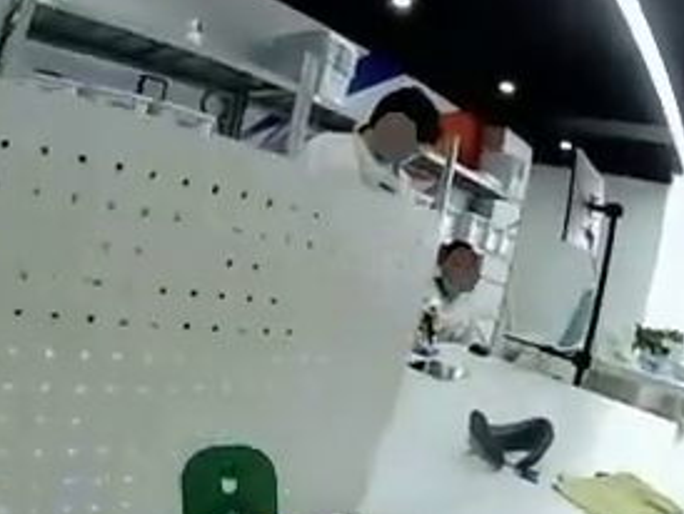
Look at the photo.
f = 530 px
Operator: From where this photo was taken, how far away is the point at 675,208? Tell me briefly.
Robot: Estimated at 5.00 m.
Operator: Determine whether the point at 557,385 is positioned farther from the camera than the point at 625,240.
Robot: No.
Operator: What is the depth value of the point at 96,135? Tell me briefly.
Robot: About 0.30 m.
Operator: Is the point at 433,353 more in the foreground than the point at 455,116?
Robot: Yes.
Operator: Work out how far the point at 657,133 is from the camera's viewpoint. Answer in a sentence.
Robot: I'd estimate 4.70 m.
Operator: distance between the point at 557,385 and the point at 433,353? Tell me briefly.
Robot: About 0.51 m, straight-line.
